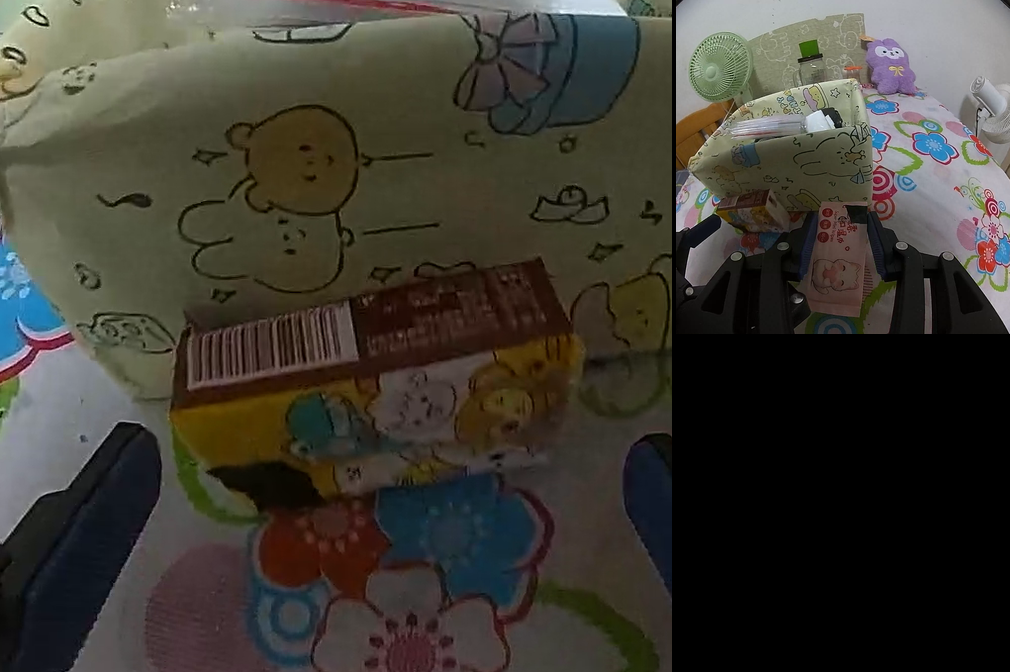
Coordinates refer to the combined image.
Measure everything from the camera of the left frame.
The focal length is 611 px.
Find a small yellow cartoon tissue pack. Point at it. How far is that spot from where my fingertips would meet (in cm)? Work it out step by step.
Where the fingertips would meet: at (387, 419), depth ≈ 13.1 cm
Small yellow cartoon tissue pack: at (382, 390), depth ≈ 10.0 cm
Ahead = object depth - fingertip depth = 10.0 - 13.1 = -3.1 cm
Right of the fingertips ≈ -0.1 cm
Down from the fingertips ≈ -1.3 cm
Straight-line distance = √(ahead² + right² + down²) = √((-3.1)² + (-0.1)² + (-1.3)²) = 3.4 cm
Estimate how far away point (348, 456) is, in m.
0.11
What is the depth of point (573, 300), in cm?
12.9
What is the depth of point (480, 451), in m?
0.12
